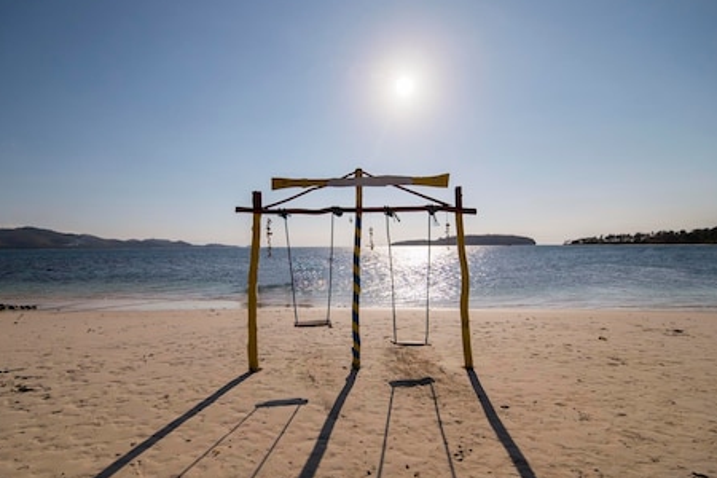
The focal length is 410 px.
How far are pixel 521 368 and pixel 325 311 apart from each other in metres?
12.4

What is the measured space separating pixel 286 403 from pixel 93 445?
10.7ft

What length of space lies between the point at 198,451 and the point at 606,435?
634cm

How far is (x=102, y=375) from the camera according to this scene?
30.2 feet

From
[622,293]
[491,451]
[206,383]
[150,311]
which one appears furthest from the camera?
[622,293]

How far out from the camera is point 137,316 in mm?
18290

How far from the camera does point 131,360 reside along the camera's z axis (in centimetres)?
1043

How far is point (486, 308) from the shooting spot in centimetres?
2442

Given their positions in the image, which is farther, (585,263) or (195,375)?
(585,263)

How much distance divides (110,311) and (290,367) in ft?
50.2

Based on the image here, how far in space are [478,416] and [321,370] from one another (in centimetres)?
403

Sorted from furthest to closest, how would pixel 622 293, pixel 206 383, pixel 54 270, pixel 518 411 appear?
pixel 54 270
pixel 622 293
pixel 206 383
pixel 518 411

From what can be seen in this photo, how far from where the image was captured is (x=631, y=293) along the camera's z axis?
30563 millimetres

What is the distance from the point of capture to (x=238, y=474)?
528 centimetres

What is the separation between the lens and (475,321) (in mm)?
16570

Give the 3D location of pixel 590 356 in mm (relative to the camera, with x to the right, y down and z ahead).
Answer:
(6174, 3195, 11219)

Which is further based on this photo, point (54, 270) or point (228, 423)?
point (54, 270)

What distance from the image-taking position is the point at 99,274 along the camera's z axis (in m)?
53.7

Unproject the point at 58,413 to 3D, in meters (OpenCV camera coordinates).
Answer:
(-5.55, 3.24, 7.05)

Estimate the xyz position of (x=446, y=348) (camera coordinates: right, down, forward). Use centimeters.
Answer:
(256, 326, 1206)

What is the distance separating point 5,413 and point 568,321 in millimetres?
17513

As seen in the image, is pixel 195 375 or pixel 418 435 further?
pixel 195 375

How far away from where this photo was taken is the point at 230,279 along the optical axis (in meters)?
49.7
